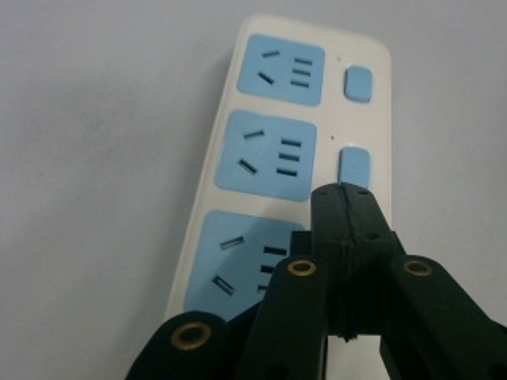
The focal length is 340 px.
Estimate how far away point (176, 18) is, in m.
0.184
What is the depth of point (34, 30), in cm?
16.7
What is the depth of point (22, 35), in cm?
16.5
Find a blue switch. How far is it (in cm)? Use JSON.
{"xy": [355, 155], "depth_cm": 13.1}
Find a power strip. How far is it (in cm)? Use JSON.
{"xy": [301, 132], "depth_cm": 13.3}
